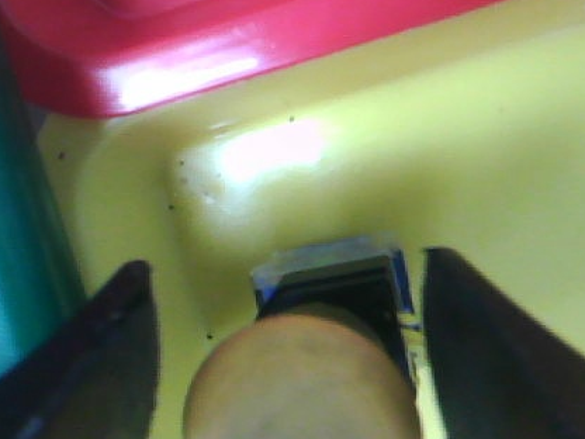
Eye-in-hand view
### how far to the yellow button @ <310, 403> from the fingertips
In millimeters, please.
15 mm

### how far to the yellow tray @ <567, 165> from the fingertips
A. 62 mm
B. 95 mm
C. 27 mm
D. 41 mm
B

